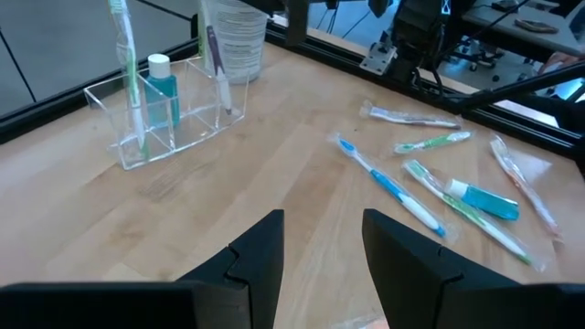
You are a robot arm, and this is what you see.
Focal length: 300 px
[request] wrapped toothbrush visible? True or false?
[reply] true
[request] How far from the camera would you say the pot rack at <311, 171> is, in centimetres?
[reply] There isn't a pot rack in this view.
